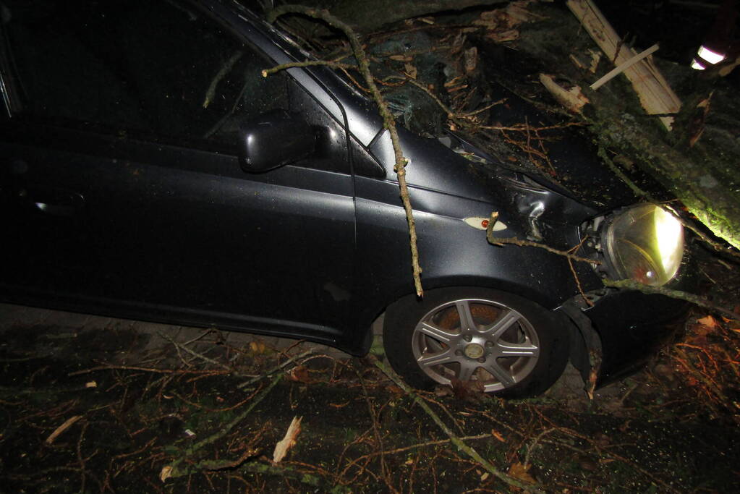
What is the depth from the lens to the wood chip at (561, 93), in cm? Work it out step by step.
Edges: (541, 73), (581, 112)
Real size across the line of sight ≈ 34.5 cm
Size in pixels = √((581 − 541)² + (112 − 73)²) = 56 px
Focal length ≈ 440 px
Depth = focal length × real size / size in pixels = 440 × 34.5 / 56 = 271.1 cm
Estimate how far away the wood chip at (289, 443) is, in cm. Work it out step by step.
Edges: (302, 417), (272, 462)
Real size across the line of sight ≈ 27.6 cm
Size in pixels = √((302 − 272)² + (462 − 417)²) = 54 px
Depth = focal length × real size / size in pixels = 440 × 27.6 / 54 = 224.9 cm
